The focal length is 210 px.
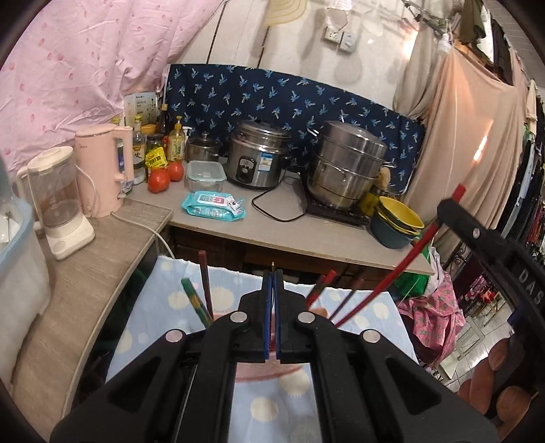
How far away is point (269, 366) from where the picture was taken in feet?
0.887

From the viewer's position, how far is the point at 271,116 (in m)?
0.953

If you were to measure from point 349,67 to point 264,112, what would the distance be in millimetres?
559

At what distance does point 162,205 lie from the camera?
24.48 inches

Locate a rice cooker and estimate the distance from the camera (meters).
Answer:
(258,159), 0.787 meters

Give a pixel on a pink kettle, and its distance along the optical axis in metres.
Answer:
[102, 173], 0.405 metres

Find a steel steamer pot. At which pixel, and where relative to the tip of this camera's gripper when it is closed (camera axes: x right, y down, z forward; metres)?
(347, 170), offset (0.265, -0.217, 0.571)

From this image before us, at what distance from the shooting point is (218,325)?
0.071 metres

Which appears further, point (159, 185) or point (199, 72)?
point (199, 72)

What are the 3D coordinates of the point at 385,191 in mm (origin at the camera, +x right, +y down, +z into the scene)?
(545, -143, 906)

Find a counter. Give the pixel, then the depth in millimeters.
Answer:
(272, 232), 662 millimeters

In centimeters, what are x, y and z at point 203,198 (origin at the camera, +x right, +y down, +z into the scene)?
(-22.2, -7.3, 64.5)

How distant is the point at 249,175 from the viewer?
0.815 metres

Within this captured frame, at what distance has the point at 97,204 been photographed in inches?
16.82

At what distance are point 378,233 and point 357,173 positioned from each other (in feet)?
0.886

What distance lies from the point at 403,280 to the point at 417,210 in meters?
0.438

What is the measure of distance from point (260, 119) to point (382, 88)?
2.460 feet

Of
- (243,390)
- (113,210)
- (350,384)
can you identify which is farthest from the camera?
(113,210)

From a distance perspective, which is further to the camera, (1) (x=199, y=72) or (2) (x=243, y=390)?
(1) (x=199, y=72)

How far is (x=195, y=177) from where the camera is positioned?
0.707 metres

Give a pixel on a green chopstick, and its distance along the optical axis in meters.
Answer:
(193, 300), 0.189 meters

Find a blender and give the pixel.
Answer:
(57, 190)

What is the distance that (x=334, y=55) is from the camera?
2.758 ft
